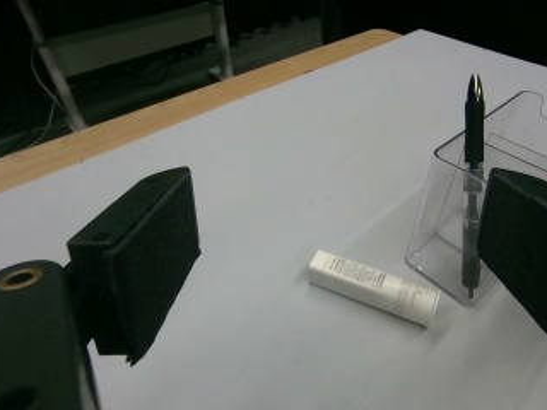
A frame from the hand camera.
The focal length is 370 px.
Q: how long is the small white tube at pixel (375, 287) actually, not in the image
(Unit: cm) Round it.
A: 9 cm end to end.
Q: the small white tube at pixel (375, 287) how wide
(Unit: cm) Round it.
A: Best guess: 2 cm.
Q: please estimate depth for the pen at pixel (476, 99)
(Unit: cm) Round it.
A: About 22 cm.
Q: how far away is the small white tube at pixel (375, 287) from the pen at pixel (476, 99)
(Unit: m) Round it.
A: The distance is about 0.13 m.
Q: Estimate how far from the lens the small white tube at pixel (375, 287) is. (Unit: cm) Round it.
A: That's 24 cm.
